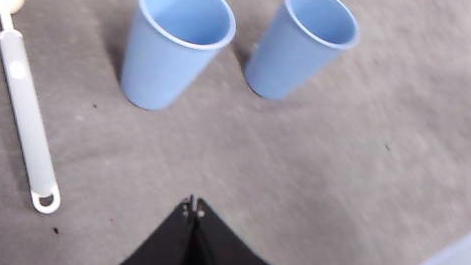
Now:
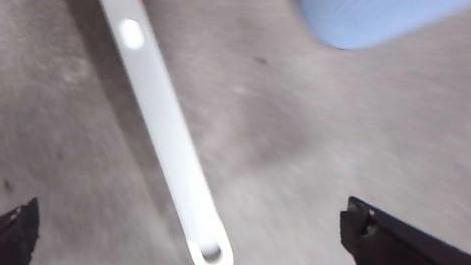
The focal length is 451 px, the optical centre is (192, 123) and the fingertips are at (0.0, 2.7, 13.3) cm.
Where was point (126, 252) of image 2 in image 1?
out of view
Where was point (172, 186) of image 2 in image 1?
[27, 156]
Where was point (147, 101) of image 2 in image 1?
[20, 107]
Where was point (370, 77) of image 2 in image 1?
[157, 124]
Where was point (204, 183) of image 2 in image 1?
[49, 158]
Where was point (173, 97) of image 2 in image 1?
[38, 110]
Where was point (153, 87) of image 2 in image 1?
[26, 100]
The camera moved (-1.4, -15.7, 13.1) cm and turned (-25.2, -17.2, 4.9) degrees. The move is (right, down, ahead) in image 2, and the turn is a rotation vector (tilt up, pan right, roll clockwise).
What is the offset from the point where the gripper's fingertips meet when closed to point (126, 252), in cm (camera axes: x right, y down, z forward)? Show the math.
Match in image 1: out of view, so can't triangulate
Estimated depth ≈ 22.4 cm
Right of the camera = (x - centre x) * depth / focal length = (126 - 192) * 22.4 / 451 = -3.3 cm
Down from the camera = (y - centre y) * depth / focal length = (252 - 123) * 22.4 / 451 = 6.4 cm
From the fingertips = (right, down, depth) - fingertips = (-3.3, 6.4, 22.4) - (0.0, 2.7, 13.3) = (-3.3, 3.7, 9.1) cm
Between the fingers? no
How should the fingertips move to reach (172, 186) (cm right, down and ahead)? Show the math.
Match in image 1: (27, 156)
Lens distortion: small
With the camera's turn undone = (27, 156) rotated by (25.2, 17.2, -4.9) degrees = (160, -39)
Shift in y = -39 - 186 = -225 px
Pixels from centre = -39 - 123 = -162 px
Depth = (focal length * move down - pixels from centre * move ahead) / shift = (451 * (-15.7) - (-162) * 13.1) / (-225) = (-7080.7 - (-2122.2)) / (-225) = -4958.5 / (-225) = 22.0 cm
Right of the camera = (x - centre x) * depth / focal length = (172 - 192) * 22.0 / 451 = -1.0 cm
Down from the camera = (y - centre y) * depth / focal length = (186 - 123) * 22.0 / 451 = 3.1 cm
From the fingertips = (right, down, depth) - fingertips = (-1.0, 3.1, 22.0) - (0.0, 2.7, 13.3) = (-1.0, 0.4, 8.7) cm
Between the fingers? no
